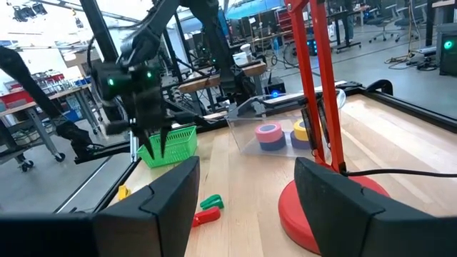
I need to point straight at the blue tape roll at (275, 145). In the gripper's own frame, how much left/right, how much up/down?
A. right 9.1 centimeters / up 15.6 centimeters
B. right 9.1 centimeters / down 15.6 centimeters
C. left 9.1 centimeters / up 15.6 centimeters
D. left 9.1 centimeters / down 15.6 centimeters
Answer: B.
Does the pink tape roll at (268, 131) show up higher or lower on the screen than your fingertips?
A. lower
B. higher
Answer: B.
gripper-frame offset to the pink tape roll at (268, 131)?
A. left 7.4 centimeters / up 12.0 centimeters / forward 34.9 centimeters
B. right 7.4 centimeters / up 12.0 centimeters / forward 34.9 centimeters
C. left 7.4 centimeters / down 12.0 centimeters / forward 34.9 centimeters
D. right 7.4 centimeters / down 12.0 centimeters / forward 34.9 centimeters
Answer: D.
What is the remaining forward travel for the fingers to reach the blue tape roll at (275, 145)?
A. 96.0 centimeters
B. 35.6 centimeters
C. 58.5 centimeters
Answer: B.
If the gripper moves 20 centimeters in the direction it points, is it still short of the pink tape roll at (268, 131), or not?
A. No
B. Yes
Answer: B.
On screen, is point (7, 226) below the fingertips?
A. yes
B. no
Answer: A.
